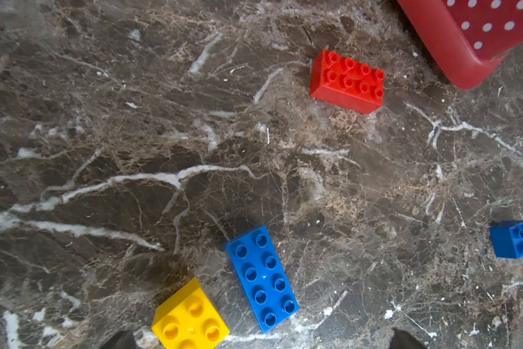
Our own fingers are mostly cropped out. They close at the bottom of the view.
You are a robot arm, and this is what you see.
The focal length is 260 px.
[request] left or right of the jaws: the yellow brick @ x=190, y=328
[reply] left
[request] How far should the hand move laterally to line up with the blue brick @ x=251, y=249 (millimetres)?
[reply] 8 millimeters left
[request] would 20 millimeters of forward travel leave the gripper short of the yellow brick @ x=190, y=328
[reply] yes
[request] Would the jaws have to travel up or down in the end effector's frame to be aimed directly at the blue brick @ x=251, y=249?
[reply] down
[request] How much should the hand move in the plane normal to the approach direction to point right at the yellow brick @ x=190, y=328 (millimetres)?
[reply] 40 millimeters left; 36 millimeters down
